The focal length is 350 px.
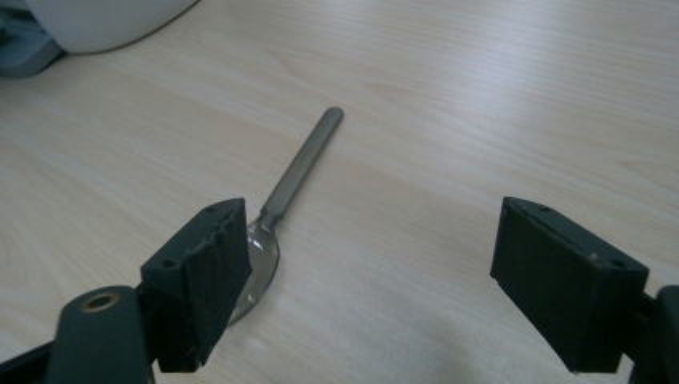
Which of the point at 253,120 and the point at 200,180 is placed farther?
the point at 253,120

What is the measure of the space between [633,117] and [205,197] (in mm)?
244

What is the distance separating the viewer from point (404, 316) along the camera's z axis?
13.6 cm

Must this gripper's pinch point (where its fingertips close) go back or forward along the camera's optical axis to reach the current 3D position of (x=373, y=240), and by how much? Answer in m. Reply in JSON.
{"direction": "forward", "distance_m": 0.045}

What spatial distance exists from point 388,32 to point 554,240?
0.233 meters

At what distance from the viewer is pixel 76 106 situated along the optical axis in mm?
225

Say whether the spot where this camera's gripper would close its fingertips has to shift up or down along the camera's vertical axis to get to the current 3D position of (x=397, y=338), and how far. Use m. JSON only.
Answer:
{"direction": "down", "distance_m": 0.049}

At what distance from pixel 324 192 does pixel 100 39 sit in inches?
8.63

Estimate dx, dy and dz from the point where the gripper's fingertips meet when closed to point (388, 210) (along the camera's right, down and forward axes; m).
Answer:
(0.015, 0.002, 0.054)

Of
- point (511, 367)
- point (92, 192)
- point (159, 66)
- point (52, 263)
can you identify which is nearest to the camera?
point (511, 367)

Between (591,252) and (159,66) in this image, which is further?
(159,66)

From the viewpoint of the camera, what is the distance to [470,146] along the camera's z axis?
19.1cm

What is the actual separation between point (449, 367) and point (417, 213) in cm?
6.7

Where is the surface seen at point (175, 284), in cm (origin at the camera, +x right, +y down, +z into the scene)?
(-3.0, 1.7, 6.4)

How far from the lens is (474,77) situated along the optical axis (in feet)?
0.750

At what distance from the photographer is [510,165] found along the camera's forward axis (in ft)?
0.595

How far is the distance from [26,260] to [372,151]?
0.172 metres

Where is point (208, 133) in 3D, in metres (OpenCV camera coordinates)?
(-0.076, -0.034, 0.204)

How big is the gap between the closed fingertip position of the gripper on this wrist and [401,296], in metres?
0.049

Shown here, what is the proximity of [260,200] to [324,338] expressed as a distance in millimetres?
73

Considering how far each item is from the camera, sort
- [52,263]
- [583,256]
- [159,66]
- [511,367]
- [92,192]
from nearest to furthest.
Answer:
[583,256] < [511,367] < [52,263] < [92,192] < [159,66]

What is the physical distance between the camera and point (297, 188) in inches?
6.83

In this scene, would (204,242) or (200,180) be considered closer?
(204,242)

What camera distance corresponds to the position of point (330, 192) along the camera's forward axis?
6.87 inches

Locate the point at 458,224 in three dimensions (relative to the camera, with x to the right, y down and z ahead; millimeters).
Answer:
(55, 15, 161)

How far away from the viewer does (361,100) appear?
0.714 ft

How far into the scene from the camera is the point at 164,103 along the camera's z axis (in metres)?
0.224
